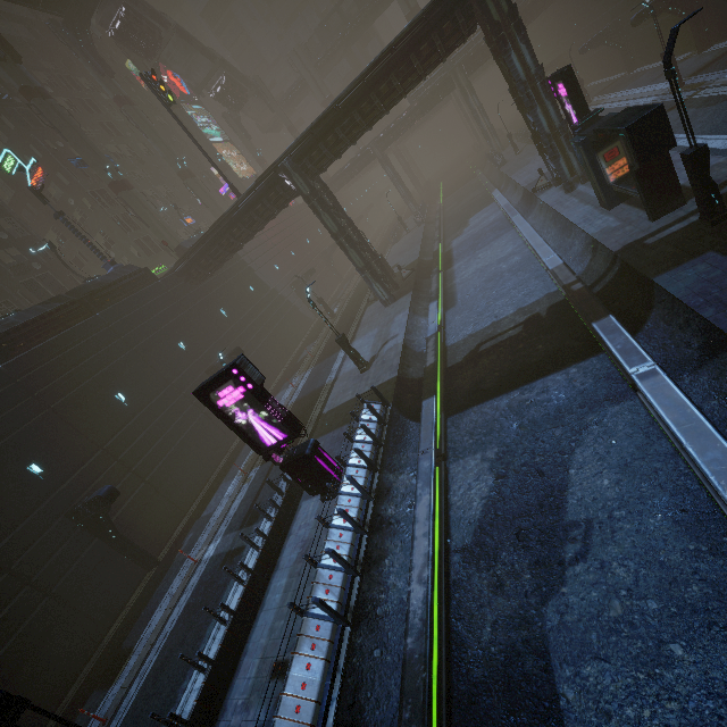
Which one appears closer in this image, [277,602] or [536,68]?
[277,602]

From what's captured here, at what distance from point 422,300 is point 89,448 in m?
21.8

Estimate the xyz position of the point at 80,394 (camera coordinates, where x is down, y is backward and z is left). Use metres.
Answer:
(1.69, -19.67, 15.34)

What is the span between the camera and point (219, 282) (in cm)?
3259

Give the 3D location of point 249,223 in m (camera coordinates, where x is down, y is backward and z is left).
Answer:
(-9.96, -25.81, 8.11)

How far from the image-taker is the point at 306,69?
2261 inches

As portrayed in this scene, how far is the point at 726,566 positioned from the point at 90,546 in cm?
2268

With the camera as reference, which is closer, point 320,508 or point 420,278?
point 320,508

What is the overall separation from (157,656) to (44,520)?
852 cm

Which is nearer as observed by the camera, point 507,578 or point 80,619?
point 507,578

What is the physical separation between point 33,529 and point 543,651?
65.7ft

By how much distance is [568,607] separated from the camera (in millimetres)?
7293

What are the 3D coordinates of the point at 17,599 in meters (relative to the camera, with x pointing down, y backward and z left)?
(9.48, -14.62, 13.91)

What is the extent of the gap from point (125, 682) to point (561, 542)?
1533 centimetres

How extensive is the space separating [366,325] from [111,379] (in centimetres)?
1671

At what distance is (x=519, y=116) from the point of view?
231 ft

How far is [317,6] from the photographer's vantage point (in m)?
64.1

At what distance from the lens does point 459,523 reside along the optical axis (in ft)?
34.1

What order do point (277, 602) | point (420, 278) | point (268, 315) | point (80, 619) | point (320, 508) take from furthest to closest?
point (268, 315), point (420, 278), point (80, 619), point (320, 508), point (277, 602)

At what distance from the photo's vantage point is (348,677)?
26.4 feet

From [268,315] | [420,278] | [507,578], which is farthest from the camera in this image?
[268,315]

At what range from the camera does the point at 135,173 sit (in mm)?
47594

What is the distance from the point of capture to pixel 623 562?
7281 millimetres
